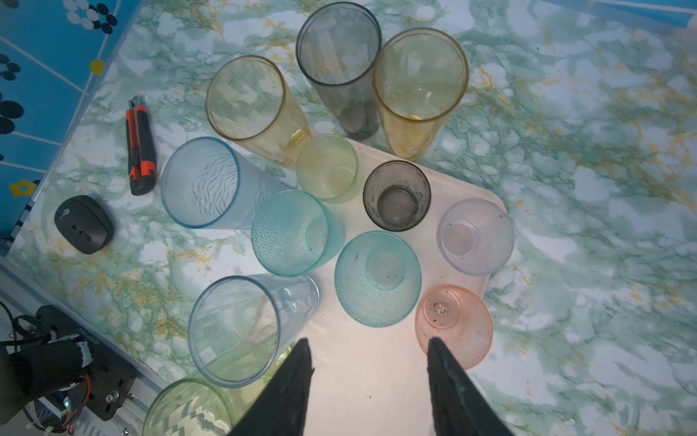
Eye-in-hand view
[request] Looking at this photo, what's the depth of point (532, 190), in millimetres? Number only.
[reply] 321
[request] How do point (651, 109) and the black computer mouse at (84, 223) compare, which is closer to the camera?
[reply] point (651, 109)
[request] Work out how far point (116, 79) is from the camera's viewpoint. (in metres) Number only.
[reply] 0.441
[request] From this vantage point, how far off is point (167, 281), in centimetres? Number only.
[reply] 37.5
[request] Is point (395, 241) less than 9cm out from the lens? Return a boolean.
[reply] false
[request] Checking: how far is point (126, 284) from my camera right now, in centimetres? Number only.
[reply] 38.3
